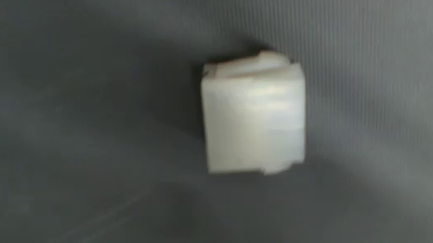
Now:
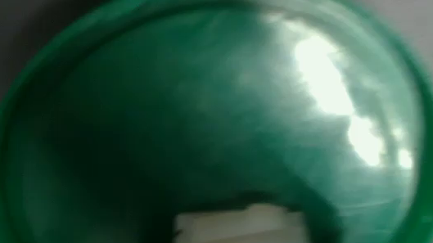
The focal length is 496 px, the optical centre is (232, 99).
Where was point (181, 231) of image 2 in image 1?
moved
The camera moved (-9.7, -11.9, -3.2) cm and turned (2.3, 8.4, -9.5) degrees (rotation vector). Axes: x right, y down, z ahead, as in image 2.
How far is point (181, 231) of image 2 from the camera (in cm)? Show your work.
Match in image 1: it moved, so can't triangulate
Estimated depth ≈ 9.8 cm
